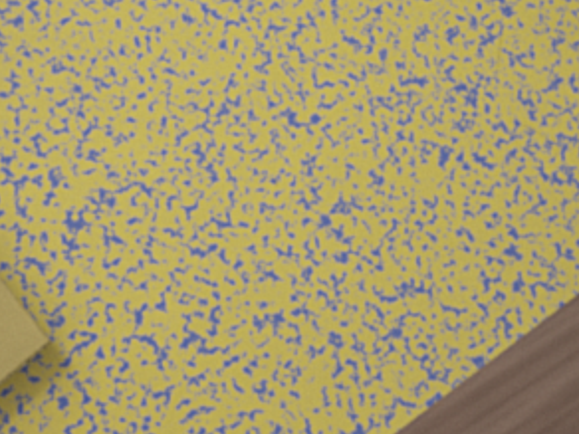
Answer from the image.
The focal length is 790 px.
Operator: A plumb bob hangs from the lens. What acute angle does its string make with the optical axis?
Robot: 18 degrees
